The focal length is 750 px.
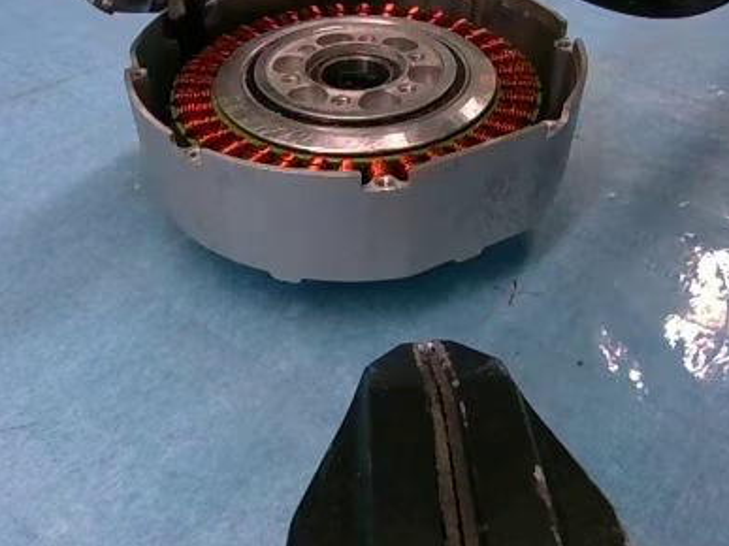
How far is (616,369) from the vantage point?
0.133 metres

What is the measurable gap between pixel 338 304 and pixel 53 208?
0.236 feet

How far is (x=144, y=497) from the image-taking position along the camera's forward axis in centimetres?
11.4

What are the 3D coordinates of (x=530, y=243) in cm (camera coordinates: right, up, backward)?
(3.5, 0.6, -15.9)

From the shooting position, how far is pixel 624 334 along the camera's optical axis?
0.457 feet

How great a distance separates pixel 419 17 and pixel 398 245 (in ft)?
0.259

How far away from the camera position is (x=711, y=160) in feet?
0.599

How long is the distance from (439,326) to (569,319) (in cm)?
2.5

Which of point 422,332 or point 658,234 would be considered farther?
point 658,234

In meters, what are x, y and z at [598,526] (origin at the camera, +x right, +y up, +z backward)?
(0.021, -0.023, -0.067)

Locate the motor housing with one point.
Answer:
(353, 170)

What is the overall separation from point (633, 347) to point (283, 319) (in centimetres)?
6.6

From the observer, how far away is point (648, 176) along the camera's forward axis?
17.7cm

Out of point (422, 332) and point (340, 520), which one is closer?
point (340, 520)

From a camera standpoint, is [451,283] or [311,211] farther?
[451,283]

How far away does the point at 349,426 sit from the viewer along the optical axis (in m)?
0.084

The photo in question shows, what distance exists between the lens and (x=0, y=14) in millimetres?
246

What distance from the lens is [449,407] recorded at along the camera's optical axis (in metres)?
0.079
